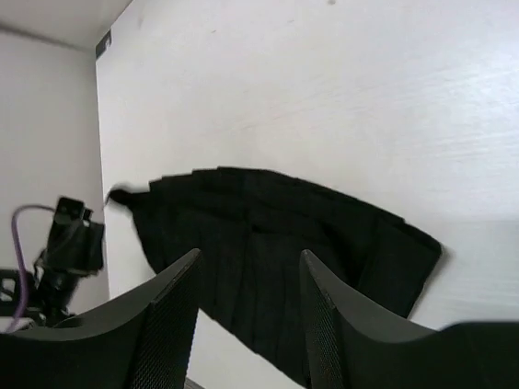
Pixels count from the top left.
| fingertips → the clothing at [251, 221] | 283 mm |
